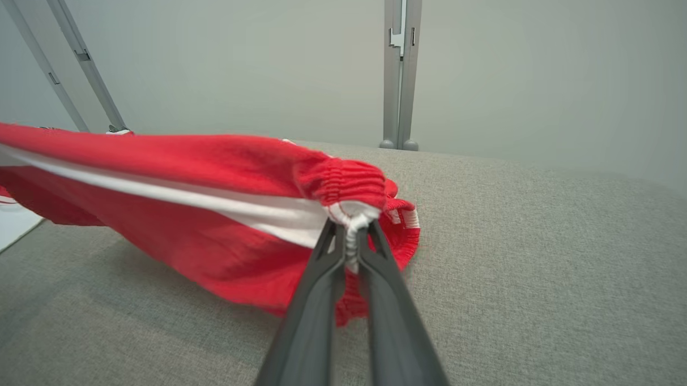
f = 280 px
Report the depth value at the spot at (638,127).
20.6 in, roughly.
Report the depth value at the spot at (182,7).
24.5 in, roughly.
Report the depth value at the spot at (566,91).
20.8 in, roughly.
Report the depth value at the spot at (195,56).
26.9 in, roughly.
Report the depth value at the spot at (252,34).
24.5 in, roughly.
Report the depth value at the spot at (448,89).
23.2 in, roughly.
